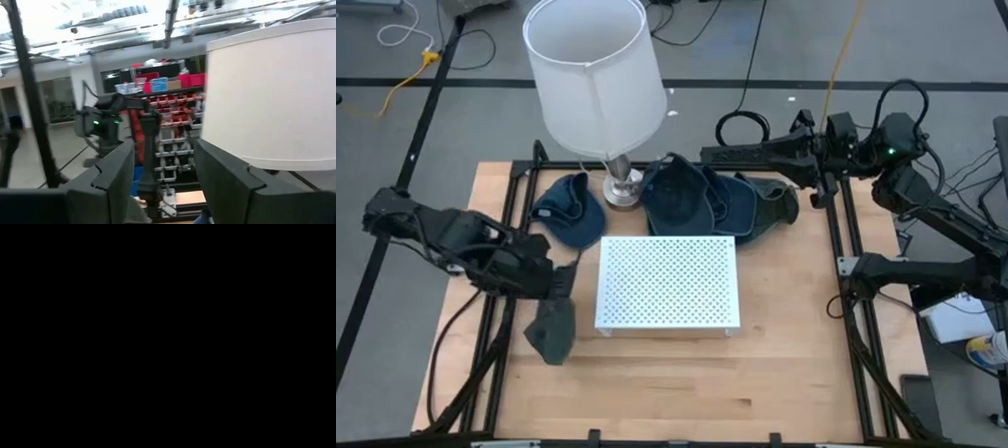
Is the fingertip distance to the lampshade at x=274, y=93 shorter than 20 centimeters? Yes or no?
No.

